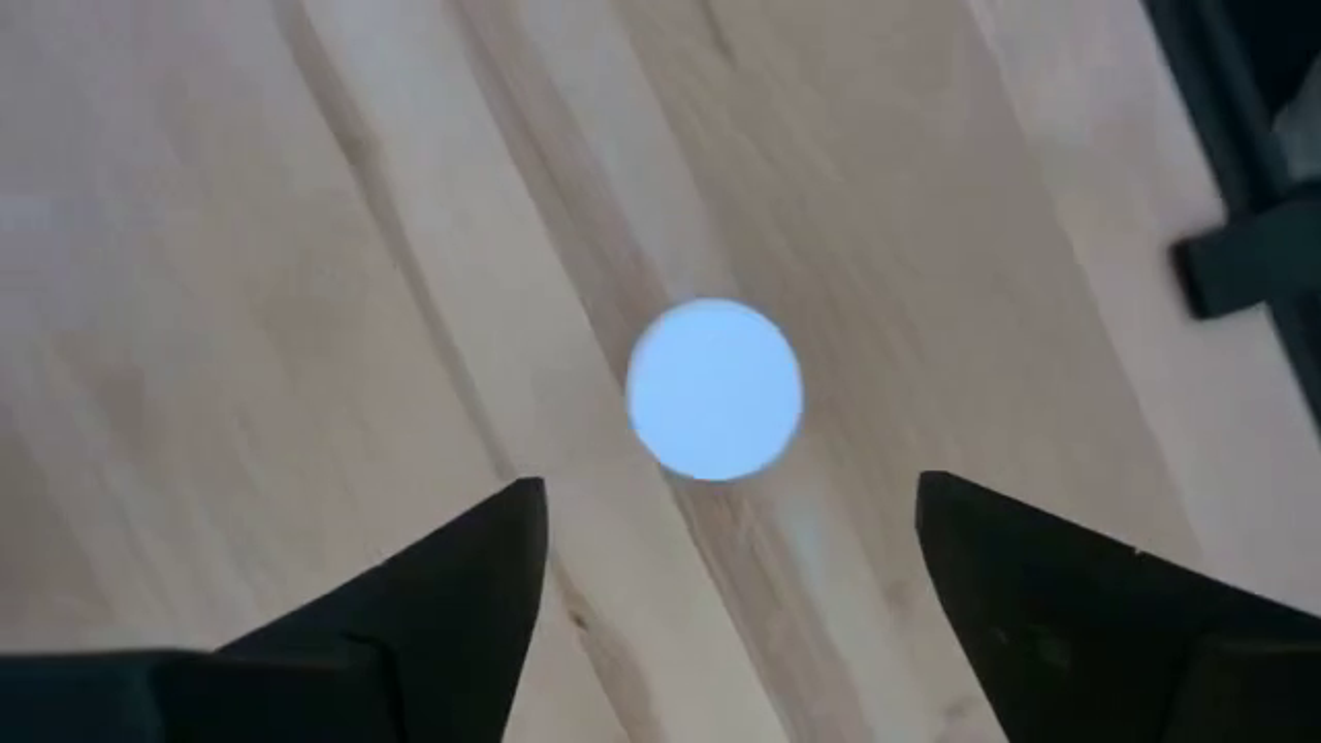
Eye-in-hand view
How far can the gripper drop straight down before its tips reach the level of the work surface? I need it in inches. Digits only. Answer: 3.9
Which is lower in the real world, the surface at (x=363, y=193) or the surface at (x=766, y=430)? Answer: surface at (x=363, y=193)
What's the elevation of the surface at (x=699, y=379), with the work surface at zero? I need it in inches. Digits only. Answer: 2.8
